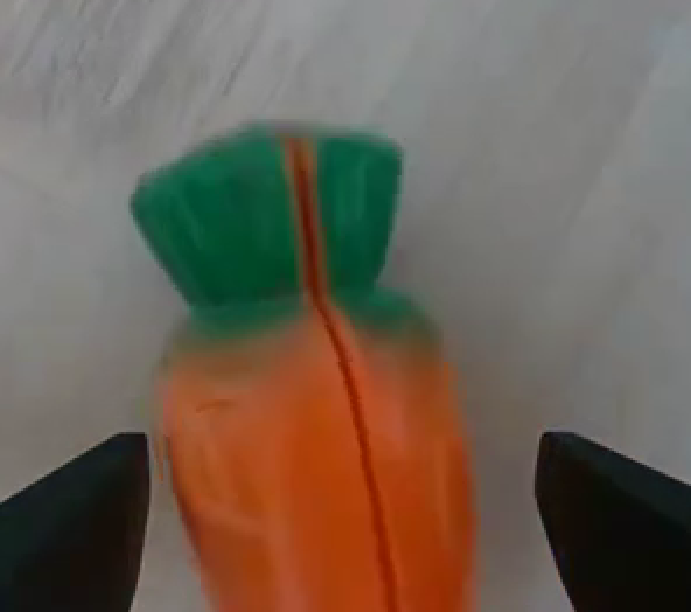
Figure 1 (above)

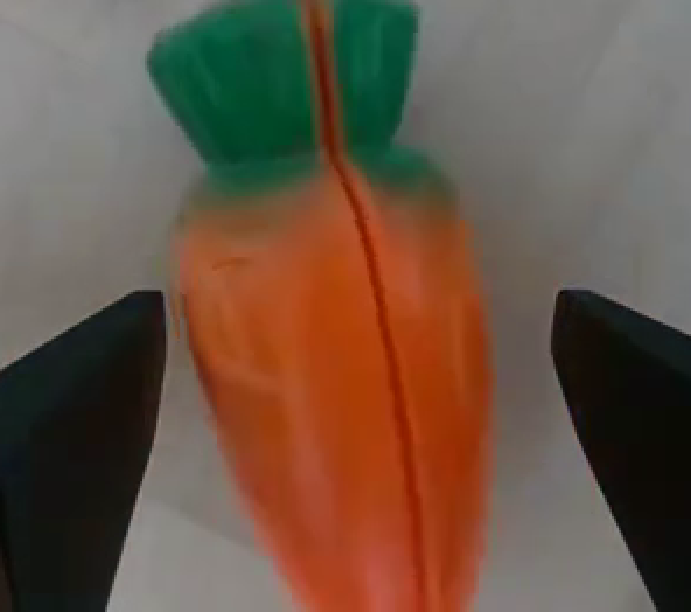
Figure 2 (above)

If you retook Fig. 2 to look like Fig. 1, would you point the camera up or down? Up
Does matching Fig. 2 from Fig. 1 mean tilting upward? No
